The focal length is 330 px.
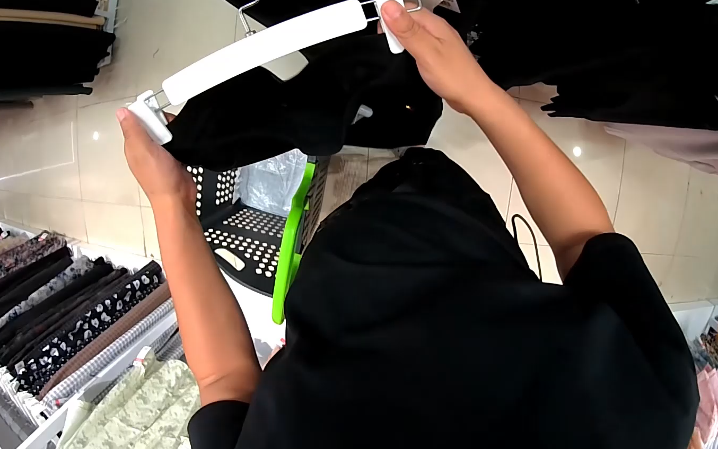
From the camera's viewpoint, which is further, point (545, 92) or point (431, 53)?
point (545, 92)

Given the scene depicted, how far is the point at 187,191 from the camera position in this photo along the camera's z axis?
0.992 ft

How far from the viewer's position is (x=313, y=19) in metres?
0.24

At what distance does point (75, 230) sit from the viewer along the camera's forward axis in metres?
1.64

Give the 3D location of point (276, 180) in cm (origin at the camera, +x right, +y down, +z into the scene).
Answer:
(-32.1, -17.1, 124.4)

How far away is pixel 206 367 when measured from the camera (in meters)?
0.32

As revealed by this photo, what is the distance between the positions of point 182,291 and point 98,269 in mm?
1541

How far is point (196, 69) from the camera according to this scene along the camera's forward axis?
0.823 ft

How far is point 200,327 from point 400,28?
13.74 inches

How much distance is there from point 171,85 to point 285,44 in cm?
11.9

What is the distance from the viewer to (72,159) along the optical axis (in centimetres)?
146.6

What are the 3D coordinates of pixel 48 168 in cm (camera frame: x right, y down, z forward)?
(-222.4, -39.6, 152.3)

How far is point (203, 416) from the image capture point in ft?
0.91

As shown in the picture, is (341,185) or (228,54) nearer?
(228,54)

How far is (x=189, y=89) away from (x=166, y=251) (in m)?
0.17

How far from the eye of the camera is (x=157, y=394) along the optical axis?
0.77 metres

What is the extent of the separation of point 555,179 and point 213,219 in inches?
42.56

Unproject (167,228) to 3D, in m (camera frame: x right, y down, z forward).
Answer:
(-0.190, 0.005, 0.286)

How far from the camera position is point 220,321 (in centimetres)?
32.3

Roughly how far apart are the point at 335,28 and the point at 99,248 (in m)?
2.09
